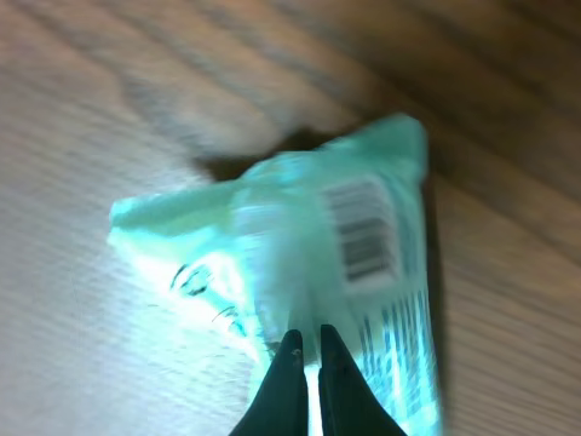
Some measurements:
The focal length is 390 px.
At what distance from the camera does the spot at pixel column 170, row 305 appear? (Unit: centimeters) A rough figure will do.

14

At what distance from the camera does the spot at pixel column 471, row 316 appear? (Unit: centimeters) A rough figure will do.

13

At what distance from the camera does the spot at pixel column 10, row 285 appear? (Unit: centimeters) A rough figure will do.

14

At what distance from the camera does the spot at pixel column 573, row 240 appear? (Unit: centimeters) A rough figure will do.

12

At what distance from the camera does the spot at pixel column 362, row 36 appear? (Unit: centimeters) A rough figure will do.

11

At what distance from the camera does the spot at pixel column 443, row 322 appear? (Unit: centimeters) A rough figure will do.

13

